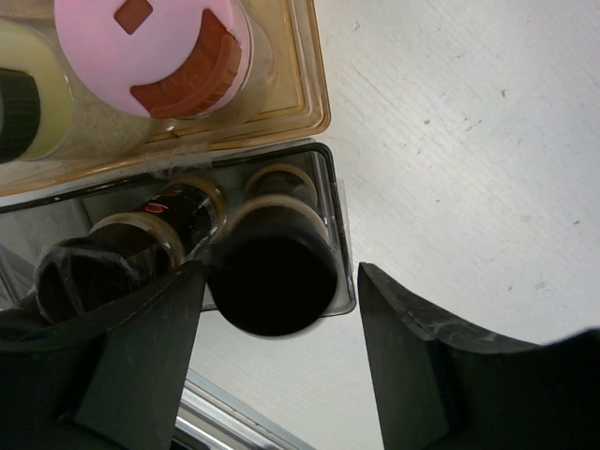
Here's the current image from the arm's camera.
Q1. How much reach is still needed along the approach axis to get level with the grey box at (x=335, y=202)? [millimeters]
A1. Around 26 mm.

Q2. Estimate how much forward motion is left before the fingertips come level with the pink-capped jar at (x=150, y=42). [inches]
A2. Around 0.6 in.

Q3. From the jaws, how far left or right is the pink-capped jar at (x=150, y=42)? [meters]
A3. Left 0.032 m.

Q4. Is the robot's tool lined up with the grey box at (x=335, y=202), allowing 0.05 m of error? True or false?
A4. True.

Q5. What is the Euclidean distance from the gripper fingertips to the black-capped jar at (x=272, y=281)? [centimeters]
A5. Around 4.3 cm.

